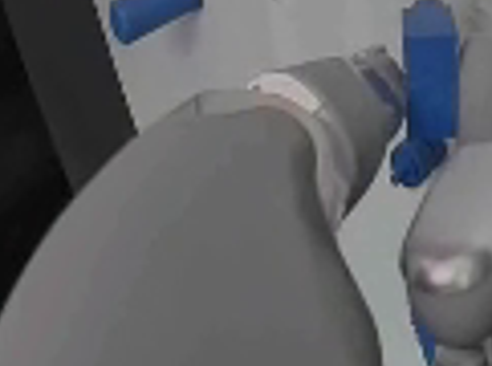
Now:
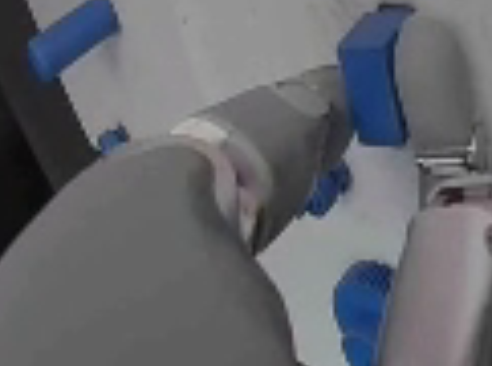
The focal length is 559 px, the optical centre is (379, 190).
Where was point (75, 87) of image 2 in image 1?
[134, 78]
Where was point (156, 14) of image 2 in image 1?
out of view
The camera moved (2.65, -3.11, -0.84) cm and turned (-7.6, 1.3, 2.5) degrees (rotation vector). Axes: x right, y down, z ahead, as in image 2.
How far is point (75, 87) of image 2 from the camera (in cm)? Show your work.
Same point in image 1: (134, 78)
Lens distortion: too large to triangulate
Estimated depth ≈ 28.9 cm
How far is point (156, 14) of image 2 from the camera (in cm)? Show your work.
Same point in image 1: out of view, so can't triangulate
Estimated depth ≈ 20.0 cm
